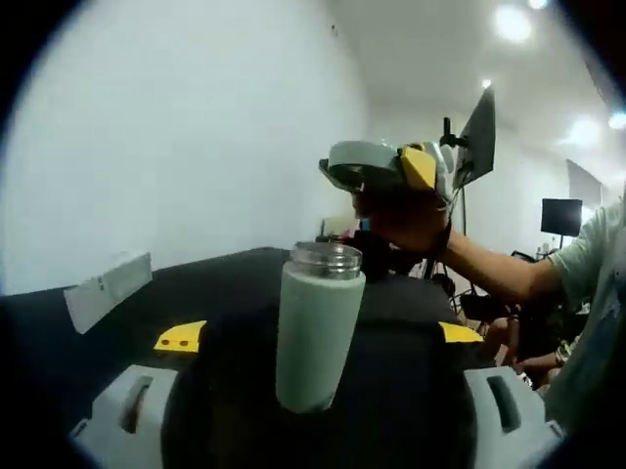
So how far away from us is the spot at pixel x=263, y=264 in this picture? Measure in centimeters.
Roughly 59.8 cm.
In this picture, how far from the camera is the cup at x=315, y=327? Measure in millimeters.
Roughly 123 mm.
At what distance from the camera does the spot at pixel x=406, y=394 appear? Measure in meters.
Roughly 0.165 m.
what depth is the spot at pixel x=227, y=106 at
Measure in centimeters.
Roughly 49.8 cm.
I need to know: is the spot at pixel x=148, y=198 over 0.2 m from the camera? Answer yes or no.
Yes.
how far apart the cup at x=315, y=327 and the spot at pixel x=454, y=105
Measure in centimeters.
Roughly 275.5 cm.
